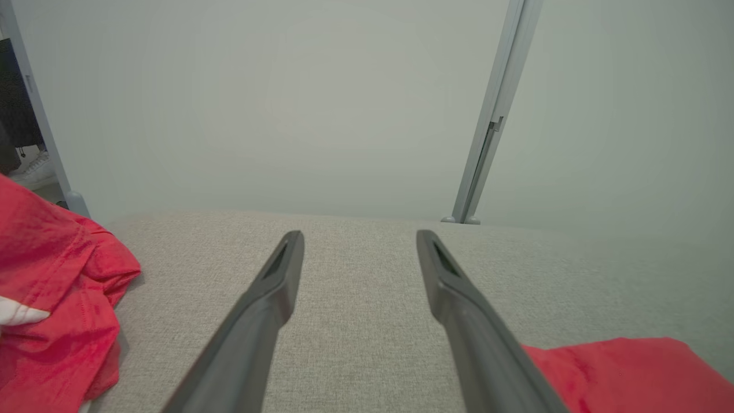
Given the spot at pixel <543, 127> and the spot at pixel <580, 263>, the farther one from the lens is the spot at pixel <543, 127>.
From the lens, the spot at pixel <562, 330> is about 9.8 inches away.
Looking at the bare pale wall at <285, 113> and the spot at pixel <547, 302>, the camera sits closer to the spot at pixel <547, 302>.
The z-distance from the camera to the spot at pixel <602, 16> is 22.8 inches.
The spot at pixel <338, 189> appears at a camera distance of 28.1 inches.
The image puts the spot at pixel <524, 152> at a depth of 27.7 inches.
